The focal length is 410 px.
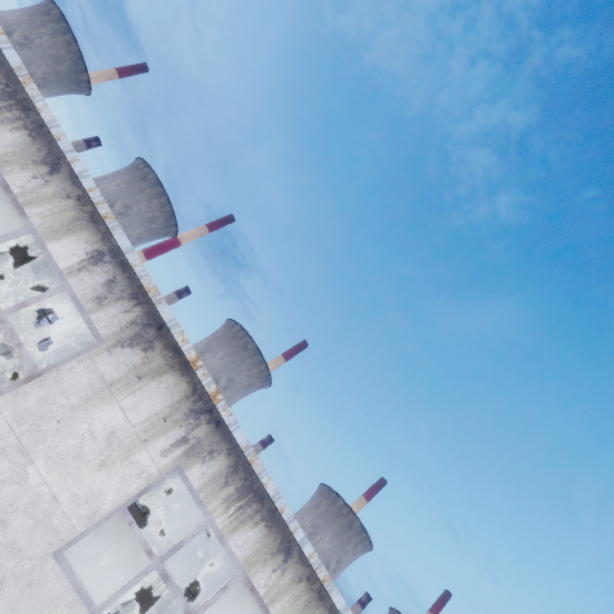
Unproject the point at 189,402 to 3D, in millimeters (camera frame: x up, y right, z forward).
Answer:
(-1698, -2098, 7431)

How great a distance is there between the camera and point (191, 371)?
24.7ft

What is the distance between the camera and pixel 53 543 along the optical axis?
6.27 metres

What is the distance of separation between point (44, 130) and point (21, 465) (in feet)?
18.2

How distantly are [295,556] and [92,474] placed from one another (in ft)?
12.7

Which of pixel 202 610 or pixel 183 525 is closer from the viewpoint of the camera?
pixel 202 610

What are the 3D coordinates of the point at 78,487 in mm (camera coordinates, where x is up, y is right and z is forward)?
(-2811, -3562, 6528)

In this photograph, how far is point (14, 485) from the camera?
245 inches

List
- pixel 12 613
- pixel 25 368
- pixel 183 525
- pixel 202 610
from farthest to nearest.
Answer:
pixel 183 525
pixel 25 368
pixel 202 610
pixel 12 613

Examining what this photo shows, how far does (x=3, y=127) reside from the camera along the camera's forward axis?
23.3ft

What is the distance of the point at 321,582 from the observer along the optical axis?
7.35 metres

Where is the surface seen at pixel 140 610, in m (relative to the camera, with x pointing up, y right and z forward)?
(-14.60, -8.02, 20.08)

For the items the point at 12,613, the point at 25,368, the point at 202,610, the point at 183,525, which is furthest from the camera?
the point at 183,525

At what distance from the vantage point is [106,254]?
24.1 feet

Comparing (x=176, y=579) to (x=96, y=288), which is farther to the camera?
(x=176, y=579)

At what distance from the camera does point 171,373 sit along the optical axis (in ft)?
24.3

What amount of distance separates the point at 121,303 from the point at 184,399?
2.01 m

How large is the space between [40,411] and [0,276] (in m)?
17.6

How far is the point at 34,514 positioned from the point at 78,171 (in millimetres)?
5413

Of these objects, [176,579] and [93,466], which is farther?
[176,579]

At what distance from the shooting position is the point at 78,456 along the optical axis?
6.61 meters

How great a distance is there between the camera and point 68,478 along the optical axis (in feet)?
21.3

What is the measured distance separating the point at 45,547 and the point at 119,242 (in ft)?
15.7
